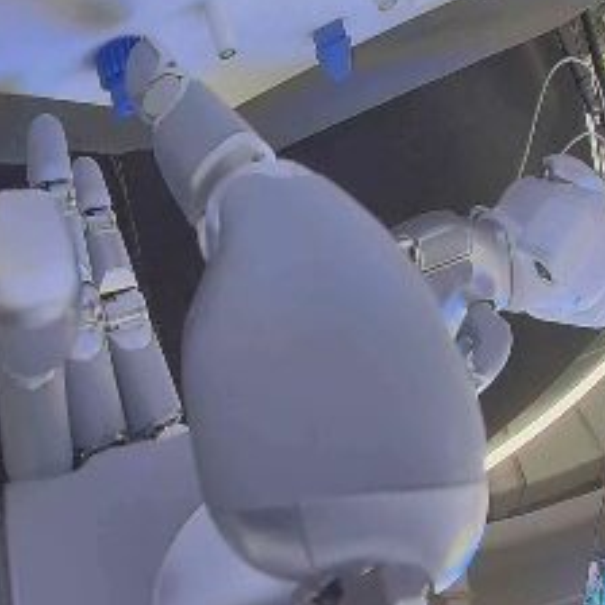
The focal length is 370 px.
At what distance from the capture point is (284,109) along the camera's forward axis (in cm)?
36.0

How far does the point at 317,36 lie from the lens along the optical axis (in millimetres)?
185

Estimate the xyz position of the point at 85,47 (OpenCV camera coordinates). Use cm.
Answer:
(-7.8, -7.5, 10.2)

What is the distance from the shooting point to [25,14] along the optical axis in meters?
0.070

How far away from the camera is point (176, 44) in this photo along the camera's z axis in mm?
135

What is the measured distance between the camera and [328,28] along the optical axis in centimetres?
18.2

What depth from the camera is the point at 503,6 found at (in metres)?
0.276

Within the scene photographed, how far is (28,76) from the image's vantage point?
0.098 m

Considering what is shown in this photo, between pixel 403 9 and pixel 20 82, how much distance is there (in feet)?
0.732

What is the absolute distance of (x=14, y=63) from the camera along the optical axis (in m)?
0.086

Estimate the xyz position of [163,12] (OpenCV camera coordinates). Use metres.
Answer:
(-0.047, -0.085, 0.107)

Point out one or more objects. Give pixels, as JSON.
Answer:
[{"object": "small blue peg", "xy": [117, 66]}]

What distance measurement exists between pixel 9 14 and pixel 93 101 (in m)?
0.084
